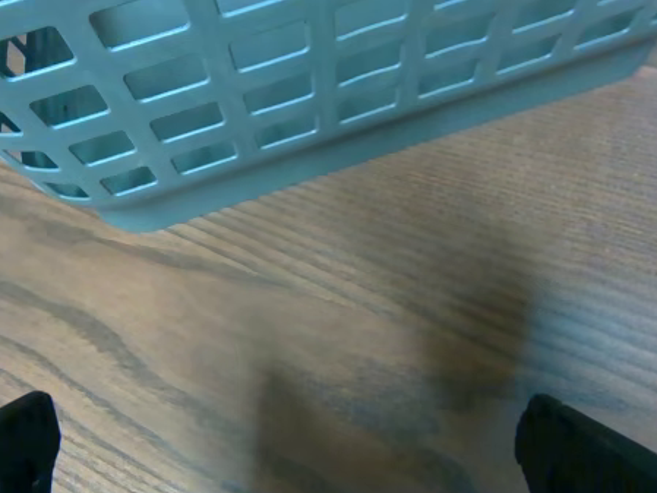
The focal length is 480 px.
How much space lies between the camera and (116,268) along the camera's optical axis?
230mm

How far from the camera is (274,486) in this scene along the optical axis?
176 millimetres

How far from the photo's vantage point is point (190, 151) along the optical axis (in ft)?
0.640

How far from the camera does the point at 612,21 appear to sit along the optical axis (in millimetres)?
208

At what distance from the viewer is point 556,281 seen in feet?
0.687

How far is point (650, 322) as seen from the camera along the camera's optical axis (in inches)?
7.79

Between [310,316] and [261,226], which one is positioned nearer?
[310,316]

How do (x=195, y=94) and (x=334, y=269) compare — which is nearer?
(x=195, y=94)

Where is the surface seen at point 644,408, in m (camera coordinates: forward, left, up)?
(0.182, -0.114, -0.059)

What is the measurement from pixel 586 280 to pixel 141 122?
189 mm

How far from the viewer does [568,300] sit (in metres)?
0.205

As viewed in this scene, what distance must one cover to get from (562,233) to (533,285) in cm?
3.1

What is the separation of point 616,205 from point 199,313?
196 mm

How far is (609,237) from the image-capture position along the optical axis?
8.59 inches

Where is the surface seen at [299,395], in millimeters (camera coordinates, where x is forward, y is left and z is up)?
(193, 12, -61)

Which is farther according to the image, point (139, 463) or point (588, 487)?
point (139, 463)

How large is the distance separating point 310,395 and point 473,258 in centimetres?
9.4

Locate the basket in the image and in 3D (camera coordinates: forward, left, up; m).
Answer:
(324, 89), at (0.179, 0.002, 0.058)
